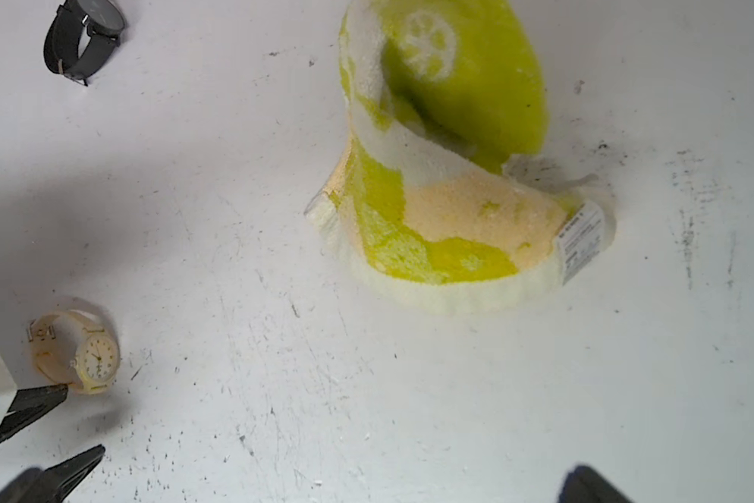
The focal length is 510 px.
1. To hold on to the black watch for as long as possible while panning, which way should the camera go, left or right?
left
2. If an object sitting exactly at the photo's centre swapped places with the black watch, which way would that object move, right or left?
left
